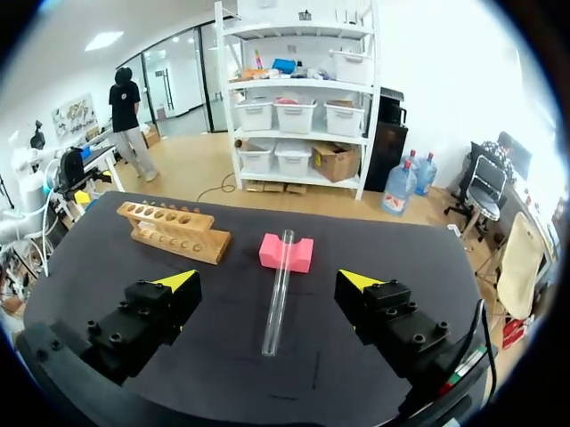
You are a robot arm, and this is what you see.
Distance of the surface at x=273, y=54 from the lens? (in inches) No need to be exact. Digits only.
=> 53
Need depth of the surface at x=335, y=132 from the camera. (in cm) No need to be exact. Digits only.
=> 129
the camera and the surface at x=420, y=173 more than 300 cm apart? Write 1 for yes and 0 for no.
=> 0
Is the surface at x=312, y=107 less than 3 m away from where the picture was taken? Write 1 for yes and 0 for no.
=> 1
